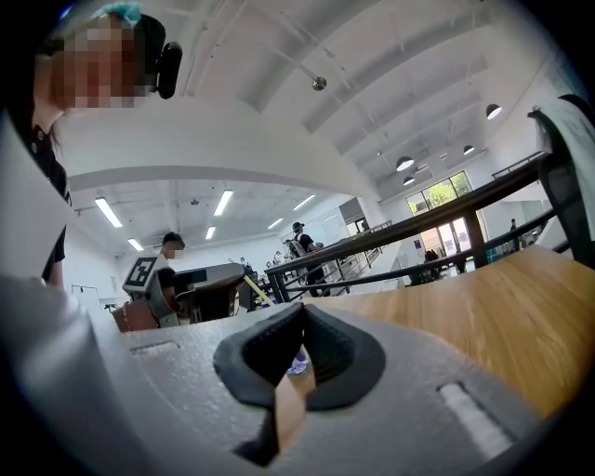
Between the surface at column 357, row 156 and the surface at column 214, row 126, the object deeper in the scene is the surface at column 357, row 156.
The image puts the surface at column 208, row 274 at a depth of 0.2 m.
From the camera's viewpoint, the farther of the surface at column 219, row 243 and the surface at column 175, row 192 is the surface at column 219, row 243.
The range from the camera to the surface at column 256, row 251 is 6.0 m.
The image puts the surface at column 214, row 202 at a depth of 4.1 m.
